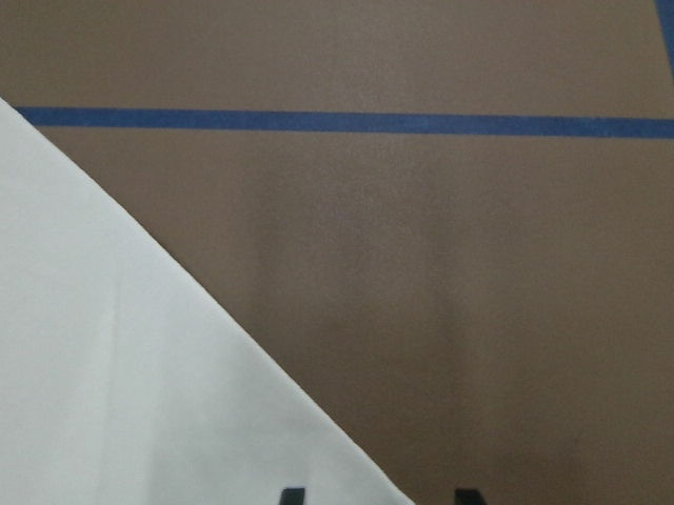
> which is deeper the spot at 391,314 or the spot at 15,96
(A) the spot at 15,96
(B) the spot at 391,314
A
> Quick one: depth of the spot at 618,110?
(A) 8.4 inches
(B) 16.4 inches
(C) 11.7 inches
(D) 6.0 inches
A
> Say whether the spot at 259,156 is located less than 4 inches from the camera that shot this.
(A) Yes
(B) No
B
> Next, the distance between the spot at 391,314 and the spot at 156,429.
(A) 5.7 inches
(B) 8.8 inches
(C) 3.7 inches
C
